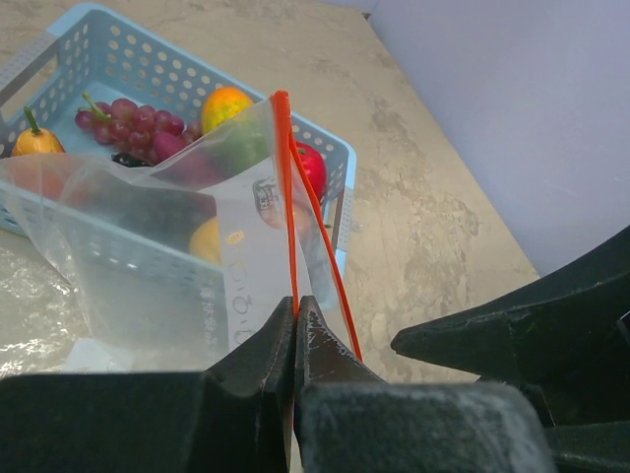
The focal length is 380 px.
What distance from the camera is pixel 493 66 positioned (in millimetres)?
687

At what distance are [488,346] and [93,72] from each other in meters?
0.435

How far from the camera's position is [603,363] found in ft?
0.511

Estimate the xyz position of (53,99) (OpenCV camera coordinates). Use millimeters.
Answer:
(-235, -124, 334)

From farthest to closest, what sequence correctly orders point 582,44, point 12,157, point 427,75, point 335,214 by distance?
point 427,75, point 582,44, point 335,214, point 12,157

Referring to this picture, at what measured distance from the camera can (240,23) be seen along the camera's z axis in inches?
22.88

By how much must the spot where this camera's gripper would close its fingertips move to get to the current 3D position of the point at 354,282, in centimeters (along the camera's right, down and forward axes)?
(4.9, 2.5, 30.6)

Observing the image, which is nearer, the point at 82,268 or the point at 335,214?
the point at 82,268

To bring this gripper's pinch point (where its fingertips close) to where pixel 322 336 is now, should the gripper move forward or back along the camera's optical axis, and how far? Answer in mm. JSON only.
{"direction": "back", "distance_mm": 48}

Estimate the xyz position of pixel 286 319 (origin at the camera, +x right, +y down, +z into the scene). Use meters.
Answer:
(-0.010, 0.024, 0.115)

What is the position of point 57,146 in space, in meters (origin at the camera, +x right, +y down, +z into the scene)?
(-0.191, -0.068, 0.276)

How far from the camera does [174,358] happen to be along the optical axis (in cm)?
29.9

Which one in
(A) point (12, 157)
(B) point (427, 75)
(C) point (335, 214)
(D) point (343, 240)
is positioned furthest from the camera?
(B) point (427, 75)

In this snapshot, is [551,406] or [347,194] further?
[347,194]

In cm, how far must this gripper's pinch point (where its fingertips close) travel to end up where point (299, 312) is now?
2.5

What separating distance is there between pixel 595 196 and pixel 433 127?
11.67 inches

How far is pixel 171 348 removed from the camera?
30.1 cm

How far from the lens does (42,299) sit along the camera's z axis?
279 millimetres

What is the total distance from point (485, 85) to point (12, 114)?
0.710 m

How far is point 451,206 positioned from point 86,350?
0.548 m

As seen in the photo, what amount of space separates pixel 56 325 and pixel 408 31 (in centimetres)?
81.5

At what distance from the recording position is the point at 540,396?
0.178 meters

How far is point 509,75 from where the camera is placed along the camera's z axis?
0.671m

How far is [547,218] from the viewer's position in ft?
2.230

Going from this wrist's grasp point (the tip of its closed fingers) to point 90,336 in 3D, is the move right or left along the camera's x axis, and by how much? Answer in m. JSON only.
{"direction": "left", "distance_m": 0.158}

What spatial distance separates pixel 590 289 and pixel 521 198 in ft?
2.068

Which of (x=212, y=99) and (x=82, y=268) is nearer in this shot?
(x=82, y=268)
